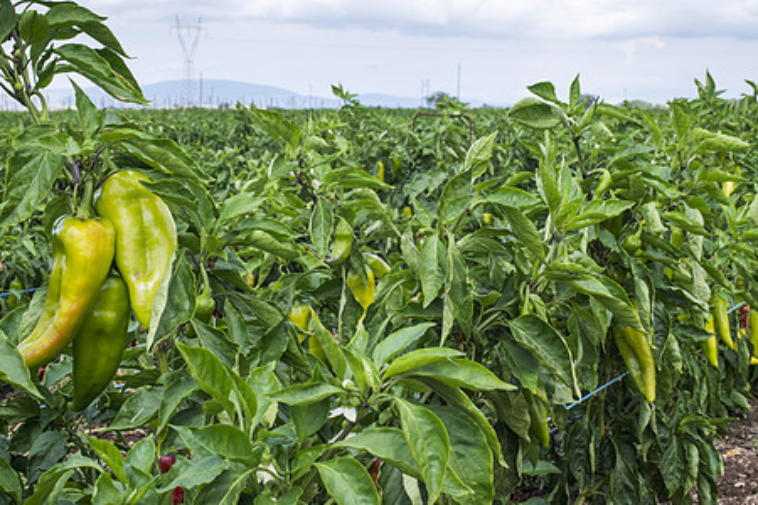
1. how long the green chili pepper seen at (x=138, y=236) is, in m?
It's about 0.143 m long.
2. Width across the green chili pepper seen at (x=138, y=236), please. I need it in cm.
I'd say 5.5 cm.
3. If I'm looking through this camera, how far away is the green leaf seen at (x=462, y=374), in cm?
Approximately 97.1 cm.
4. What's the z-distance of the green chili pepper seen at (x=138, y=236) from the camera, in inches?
That's 40.2 in.
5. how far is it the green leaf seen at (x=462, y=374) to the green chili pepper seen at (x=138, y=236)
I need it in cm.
About 31.8 cm, straight-line.
